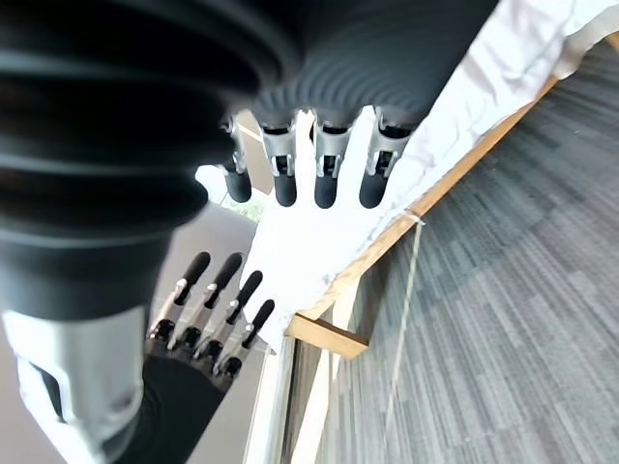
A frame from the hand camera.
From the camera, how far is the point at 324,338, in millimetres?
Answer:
1300 mm
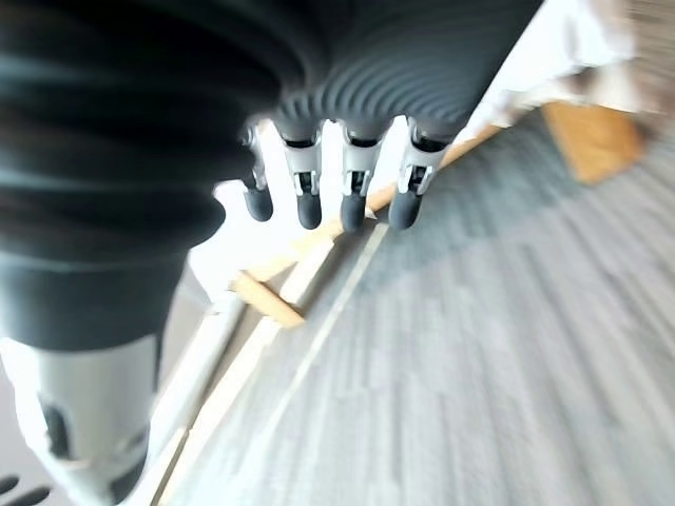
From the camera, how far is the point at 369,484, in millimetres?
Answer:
739 mm
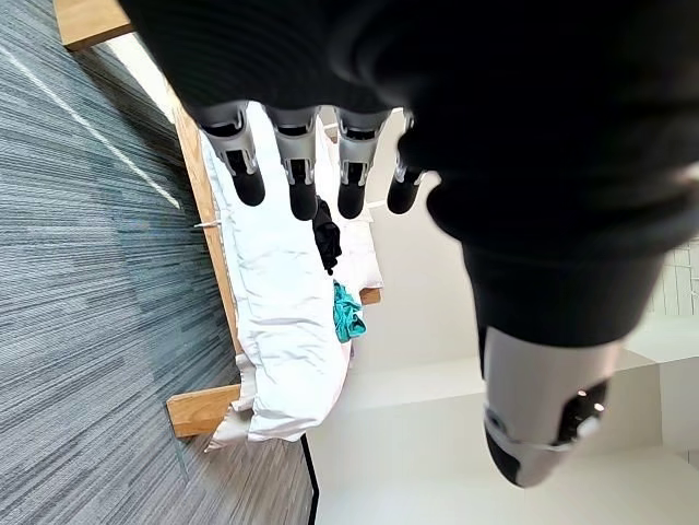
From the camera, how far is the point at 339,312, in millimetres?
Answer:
1119 mm
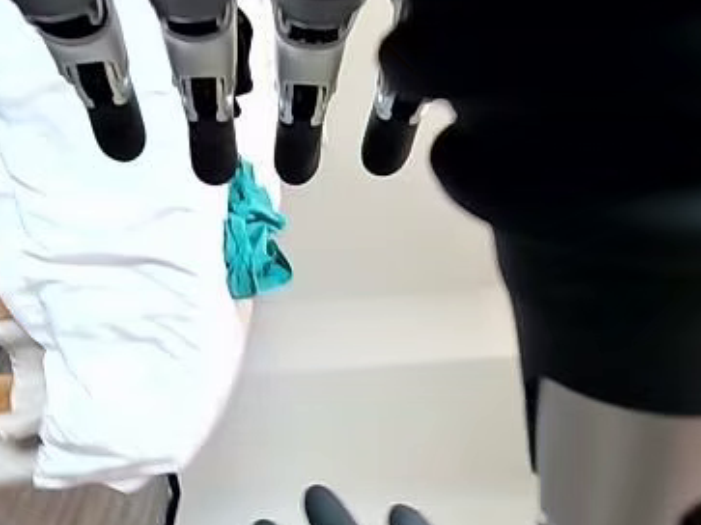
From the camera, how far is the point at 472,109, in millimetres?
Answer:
75 mm
